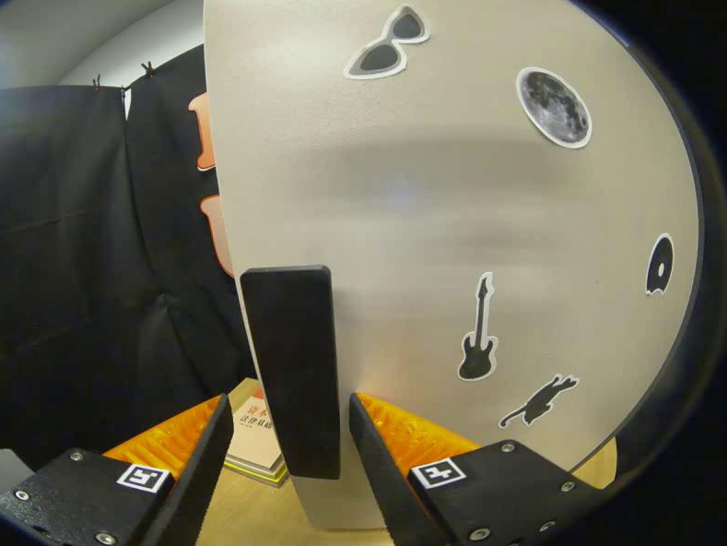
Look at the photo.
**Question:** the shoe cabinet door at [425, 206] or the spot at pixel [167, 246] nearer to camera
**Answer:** shoe cabinet door at [425, 206]

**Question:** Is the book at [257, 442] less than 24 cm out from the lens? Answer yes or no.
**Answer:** no

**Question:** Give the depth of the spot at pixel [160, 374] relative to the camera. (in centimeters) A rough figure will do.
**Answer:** 84

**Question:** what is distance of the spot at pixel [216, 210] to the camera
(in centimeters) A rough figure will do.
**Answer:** 78

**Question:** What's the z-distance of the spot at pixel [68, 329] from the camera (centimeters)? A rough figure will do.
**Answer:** 57

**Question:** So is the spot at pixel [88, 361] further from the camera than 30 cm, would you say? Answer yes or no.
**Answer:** yes

